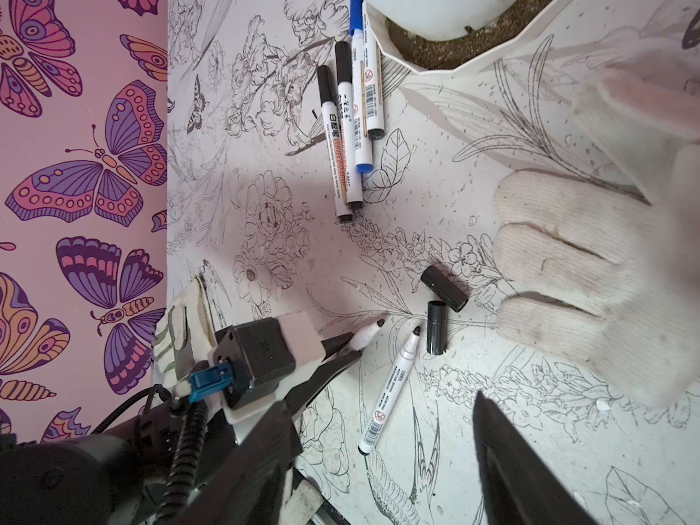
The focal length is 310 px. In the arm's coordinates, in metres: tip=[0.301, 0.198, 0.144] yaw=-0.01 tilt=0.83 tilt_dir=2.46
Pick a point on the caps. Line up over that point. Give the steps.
Caps: at (444, 288)
Going straight down, the gripper lands at: (511, 329)
Gap right in the image: about -0.042 m
Gap up in the image: about 0.022 m
Image right, in the arm's axes = (cos(yaw), sin(yaw)) = (cos(-0.01), sin(-0.01)) = (1.000, -0.010)
Image up, in the arm's axes = (-sin(yaw), cos(yaw)) = (0.010, 1.000)
Move = gap right * image right + gap up * image up = -0.042 * (1.000, -0.010) + 0.022 * (0.010, 1.000) = (-0.042, 0.022) m
Target = tip + move = (0.301, 0.198) + (-0.042, 0.022) = (0.259, 0.220) m
Distance to move = sqrt((-0.042)^2 + 0.022^2) = 0.047 m
Lined up before the move (within 0.02 m)? 0.047 >= 0.02, so no
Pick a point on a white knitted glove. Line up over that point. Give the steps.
White knitted glove: at (640, 270)
Going straight down, the gripper lands at: (511, 329)
Gap right in the image: about 0.062 m
Gap up in the image: about 0.038 m
Image right, in the arm's axes = (cos(yaw), sin(yaw)) = (cos(-0.01), sin(-0.01)) = (1.000, -0.010)
Image up, in the arm's axes = (-sin(yaw), cos(yaw)) = (0.010, 1.000)
Move = gap right * image right + gap up * image up = 0.062 * (1.000, -0.010) + 0.038 * (0.010, 1.000) = (0.062, 0.037) m
Target = tip + move = (0.301, 0.198) + (0.062, 0.037) = (0.363, 0.235) m
Distance to move = sqrt(0.062^2 + 0.037^2) = 0.072 m
Lined up before the move (within 0.02 m)? 0.072 >= 0.02, so no
